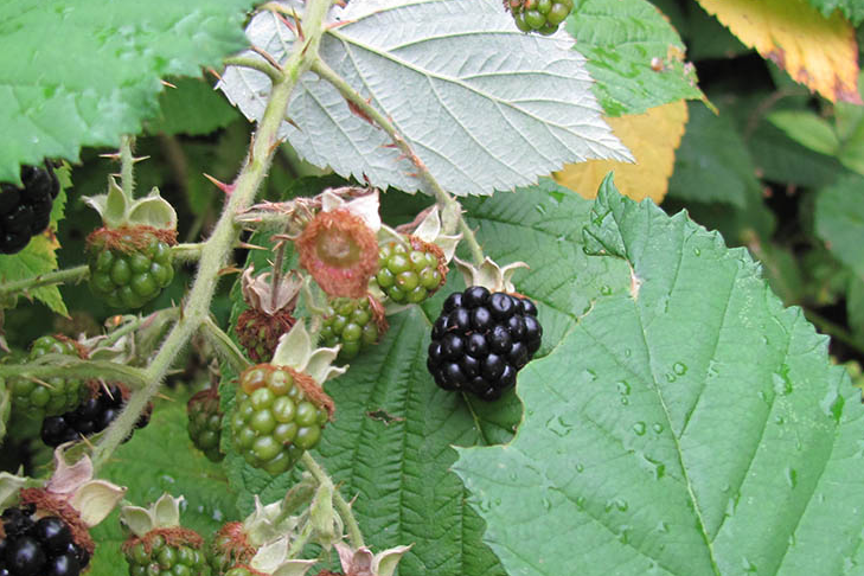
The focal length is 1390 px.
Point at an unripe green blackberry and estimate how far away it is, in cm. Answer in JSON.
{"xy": [277, 416], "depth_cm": 25.1}
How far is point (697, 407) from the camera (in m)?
0.243
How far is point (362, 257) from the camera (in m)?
0.271
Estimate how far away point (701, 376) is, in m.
0.245
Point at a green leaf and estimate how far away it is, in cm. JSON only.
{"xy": [29, 57], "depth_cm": 22.8}
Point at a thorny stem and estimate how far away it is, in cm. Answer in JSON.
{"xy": [245, 179], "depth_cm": 27.1}
